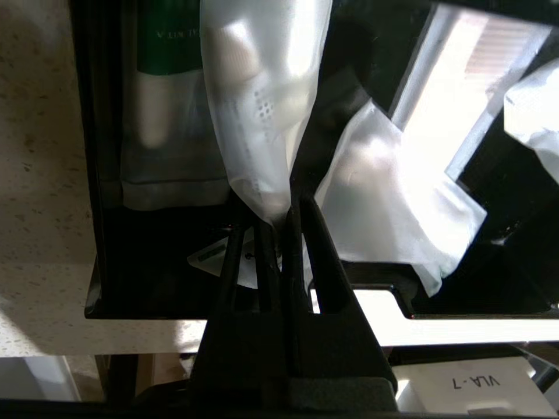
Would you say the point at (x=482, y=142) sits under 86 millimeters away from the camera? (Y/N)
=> N
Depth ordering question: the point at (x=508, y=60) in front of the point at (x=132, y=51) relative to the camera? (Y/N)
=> N
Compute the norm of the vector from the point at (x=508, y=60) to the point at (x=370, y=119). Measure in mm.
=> 45 millimeters
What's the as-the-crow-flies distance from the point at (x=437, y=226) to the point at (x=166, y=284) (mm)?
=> 103 millimeters
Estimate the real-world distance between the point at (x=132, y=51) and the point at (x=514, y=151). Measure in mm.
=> 149 millimeters
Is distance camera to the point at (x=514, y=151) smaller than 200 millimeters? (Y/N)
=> Y
